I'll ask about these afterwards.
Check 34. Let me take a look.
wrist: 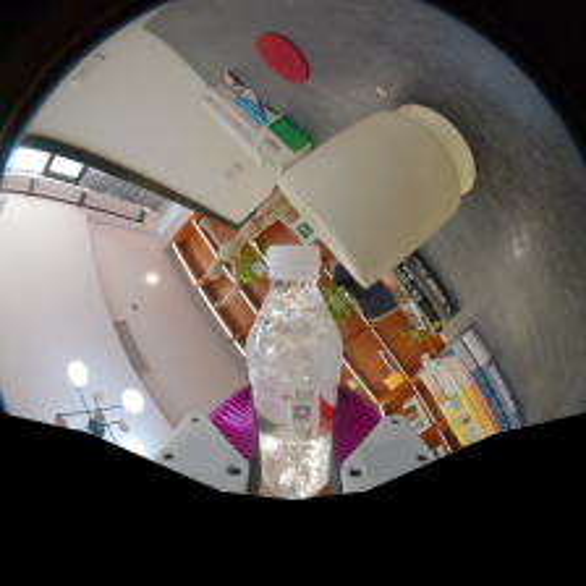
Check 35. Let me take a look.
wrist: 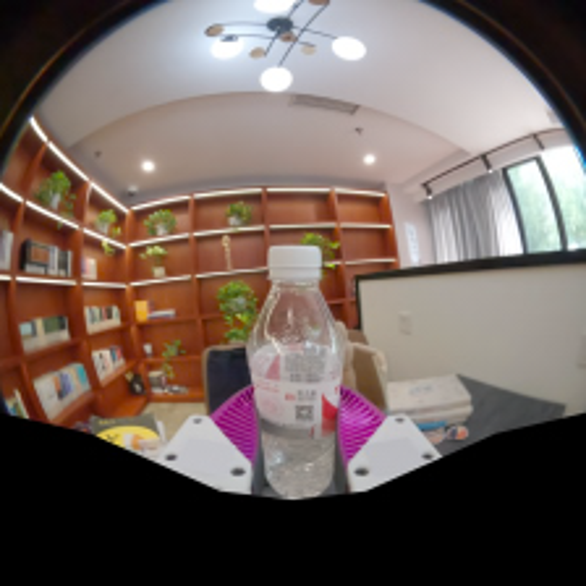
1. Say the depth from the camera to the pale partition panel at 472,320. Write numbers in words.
six hundred two millimetres
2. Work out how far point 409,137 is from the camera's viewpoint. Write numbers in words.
one thousand five hundred twenty-four millimetres
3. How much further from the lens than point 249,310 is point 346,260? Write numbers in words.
four hundred thirteen millimetres
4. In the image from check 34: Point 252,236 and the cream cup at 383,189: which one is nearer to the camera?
the cream cup at 383,189
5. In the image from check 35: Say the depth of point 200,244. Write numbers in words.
two thousand three hundred seven millimetres
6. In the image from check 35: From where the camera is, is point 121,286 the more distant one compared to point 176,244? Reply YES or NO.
NO
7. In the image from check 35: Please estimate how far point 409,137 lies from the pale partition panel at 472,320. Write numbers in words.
one thousand eight hundred thirty-two millimetres
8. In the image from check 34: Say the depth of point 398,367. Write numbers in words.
two thousand two hundred thirty-six millimetres
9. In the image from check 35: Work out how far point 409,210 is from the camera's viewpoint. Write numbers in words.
two thousand five hundred ninety millimetres
